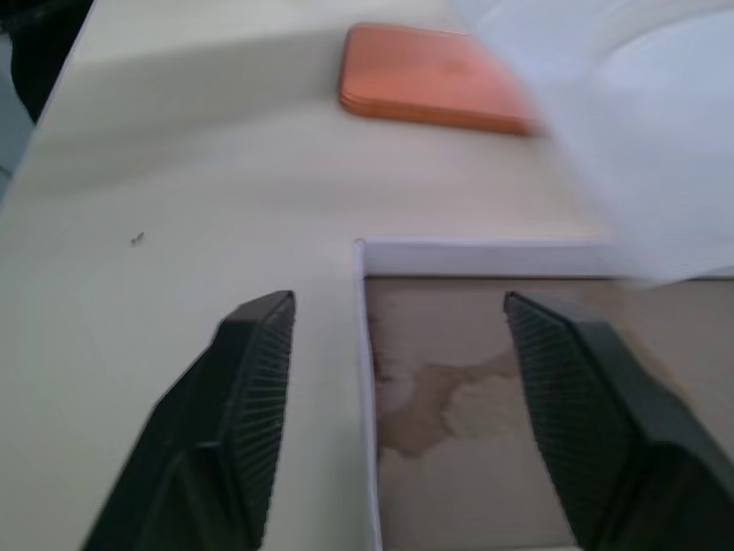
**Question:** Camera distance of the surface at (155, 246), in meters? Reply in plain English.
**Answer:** The distance between the lens and the surface at (155, 246) is 0.170 m.

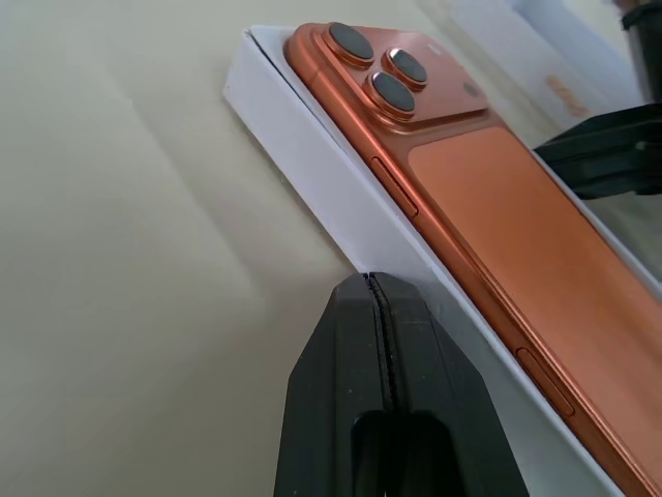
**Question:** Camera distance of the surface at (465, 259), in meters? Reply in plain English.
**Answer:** The distance between the lens and the surface at (465, 259) is 0.088 m.

